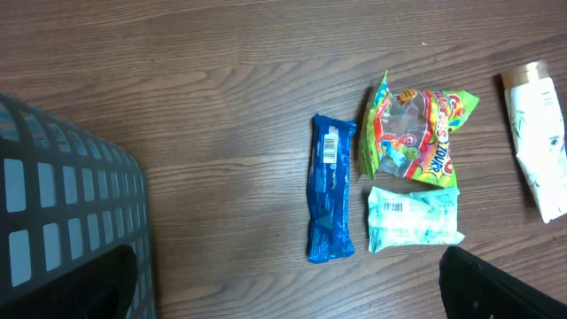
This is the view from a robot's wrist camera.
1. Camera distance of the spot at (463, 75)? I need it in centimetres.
Around 40.9 centimetres.
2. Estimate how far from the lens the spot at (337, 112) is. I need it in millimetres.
Its depth is about 395 millimetres.
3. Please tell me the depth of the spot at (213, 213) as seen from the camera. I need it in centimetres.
37.8 centimetres, roughly.
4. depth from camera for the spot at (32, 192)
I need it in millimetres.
Depth: 158 millimetres.
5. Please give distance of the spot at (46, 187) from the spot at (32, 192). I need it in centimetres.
roughly 1.2 centimetres
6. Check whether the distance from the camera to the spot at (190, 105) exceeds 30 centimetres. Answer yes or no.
Yes.
